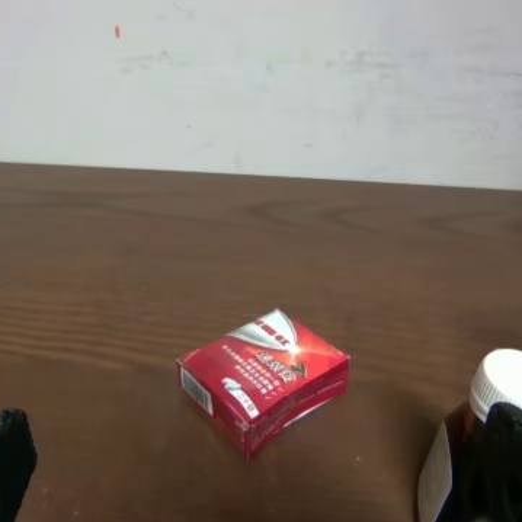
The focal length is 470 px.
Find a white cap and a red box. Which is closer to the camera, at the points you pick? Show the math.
White cap: at (515, 380), depth ≈ 18.4 cm
Red box: at (263, 375), depth ≈ 28.0 cm
Comparison: 18.4 < 28.0
Closer: white cap
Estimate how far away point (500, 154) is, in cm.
59.0
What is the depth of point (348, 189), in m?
0.597
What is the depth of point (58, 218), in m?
0.518
